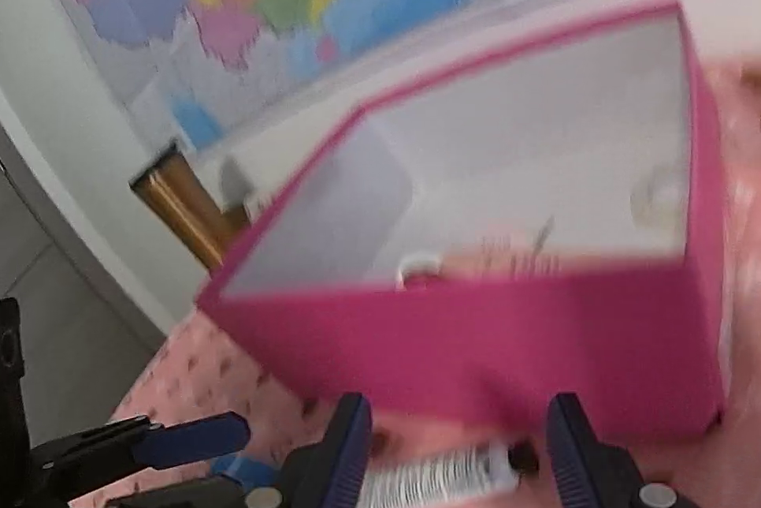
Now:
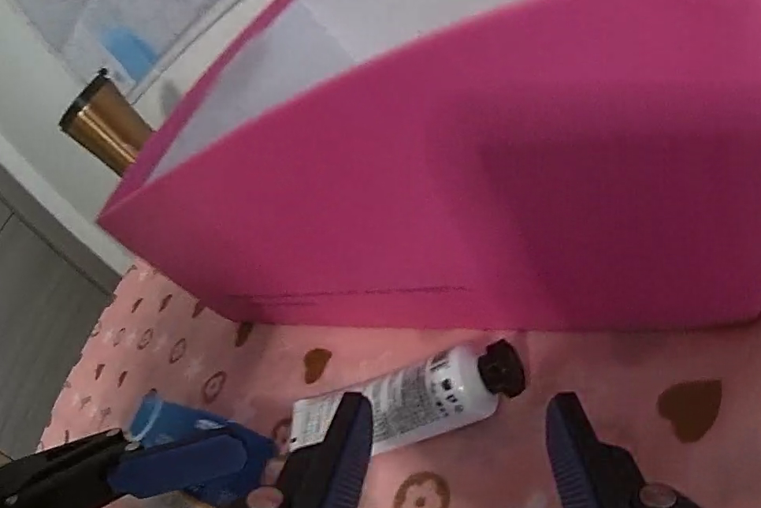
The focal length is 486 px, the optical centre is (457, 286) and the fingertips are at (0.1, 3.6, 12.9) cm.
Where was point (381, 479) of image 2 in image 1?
out of view
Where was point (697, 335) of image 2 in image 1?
[658, 443]
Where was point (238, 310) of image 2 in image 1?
[306, 389]
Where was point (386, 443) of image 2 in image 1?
[434, 503]
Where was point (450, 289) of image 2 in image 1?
[483, 389]
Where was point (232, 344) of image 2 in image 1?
[298, 414]
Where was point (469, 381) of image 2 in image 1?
[500, 463]
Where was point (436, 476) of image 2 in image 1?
out of view
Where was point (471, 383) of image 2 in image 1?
[501, 465]
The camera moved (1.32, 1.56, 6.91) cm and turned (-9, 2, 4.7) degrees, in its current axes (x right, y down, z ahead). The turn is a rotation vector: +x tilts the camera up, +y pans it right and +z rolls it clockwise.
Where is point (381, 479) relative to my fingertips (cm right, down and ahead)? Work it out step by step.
Same point in image 1: out of view, so can't triangulate
Estimated depth ~ 15.6 cm
Right of the camera ~ -2.6 cm
Down from the camera ~ 6.6 cm
Offset = (right, down, depth) - fingertips = (-2.6, 6.6, 15.6) - (0.1, 3.6, 12.9) = (-2.7, 3.0, 2.7) cm
Between the fingers? no
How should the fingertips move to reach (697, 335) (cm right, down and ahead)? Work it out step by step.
Same point in image 1: (658, 443)
Lens distortion: too large to triangulate
Estimated depth ~ 12.9 cm
Right of the camera ~ 7.0 cm
Down from the camera ~ 1.4 cm
Offset = (right, down, depth) - fingertips = (7.0, 1.4, 12.9) - (0.1, 3.6, 12.9) = (6.9, -2.2, 0.0) cm
Between the fingers? no
